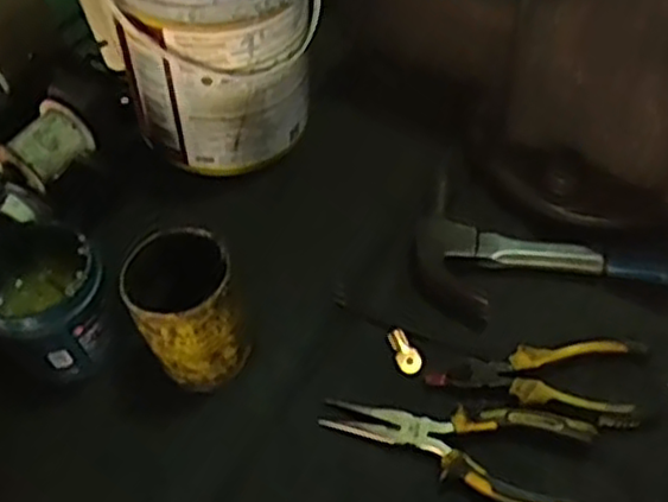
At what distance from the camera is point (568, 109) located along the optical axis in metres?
0.66

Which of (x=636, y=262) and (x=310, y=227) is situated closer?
(x=636, y=262)

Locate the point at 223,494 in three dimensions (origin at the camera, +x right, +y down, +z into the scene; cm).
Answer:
(-7.9, 17.6, 59.2)

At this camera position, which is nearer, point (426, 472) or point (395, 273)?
point (426, 472)

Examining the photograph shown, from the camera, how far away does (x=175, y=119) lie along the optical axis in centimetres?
71.2

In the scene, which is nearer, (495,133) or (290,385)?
(290,385)

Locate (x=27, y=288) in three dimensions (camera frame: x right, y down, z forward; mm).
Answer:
(-235, 29, 636)

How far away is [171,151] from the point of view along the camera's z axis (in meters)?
0.75

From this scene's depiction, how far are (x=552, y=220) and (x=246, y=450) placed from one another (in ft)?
1.04

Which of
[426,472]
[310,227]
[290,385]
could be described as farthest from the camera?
[310,227]

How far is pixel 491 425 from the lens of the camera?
581mm

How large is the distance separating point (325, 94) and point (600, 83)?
0.29 meters

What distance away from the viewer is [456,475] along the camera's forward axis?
567 mm

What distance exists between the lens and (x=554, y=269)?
0.66 metres

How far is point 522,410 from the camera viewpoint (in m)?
0.59

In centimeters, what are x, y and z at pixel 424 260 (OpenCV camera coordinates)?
(7.5, 0.8, 66.3)

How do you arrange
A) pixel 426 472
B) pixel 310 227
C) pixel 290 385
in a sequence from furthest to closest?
1. pixel 310 227
2. pixel 290 385
3. pixel 426 472

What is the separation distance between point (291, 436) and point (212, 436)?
0.06m

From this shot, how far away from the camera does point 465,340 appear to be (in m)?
0.64

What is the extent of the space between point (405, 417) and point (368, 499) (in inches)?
2.50

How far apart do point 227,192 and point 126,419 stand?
0.24m

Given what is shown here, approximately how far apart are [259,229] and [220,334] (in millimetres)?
162

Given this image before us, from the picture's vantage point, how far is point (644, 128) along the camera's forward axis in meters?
0.62
